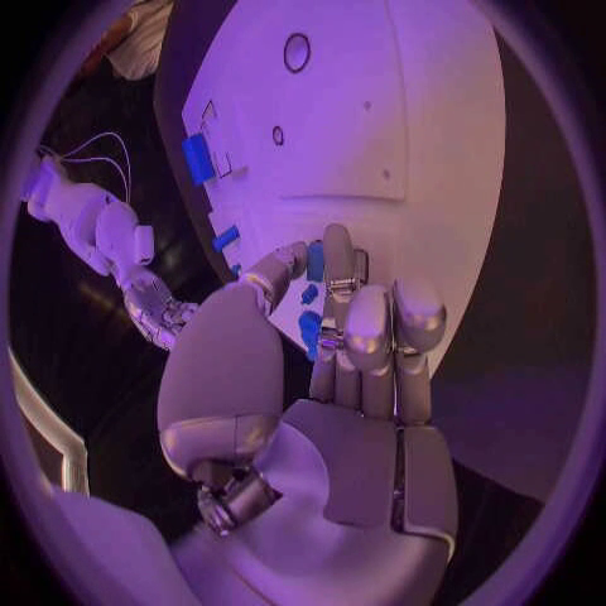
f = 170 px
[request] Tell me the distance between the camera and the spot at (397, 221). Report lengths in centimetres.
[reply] 9.1
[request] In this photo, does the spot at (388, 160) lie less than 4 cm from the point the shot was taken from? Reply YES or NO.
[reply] NO
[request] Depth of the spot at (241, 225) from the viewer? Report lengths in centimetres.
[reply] 21.4
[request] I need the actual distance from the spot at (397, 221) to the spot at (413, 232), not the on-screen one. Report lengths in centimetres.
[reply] 1.1
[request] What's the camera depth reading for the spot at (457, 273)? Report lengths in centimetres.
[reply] 7.9
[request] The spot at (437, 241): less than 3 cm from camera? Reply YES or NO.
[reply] NO
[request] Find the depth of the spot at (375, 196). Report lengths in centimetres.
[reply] 8.8
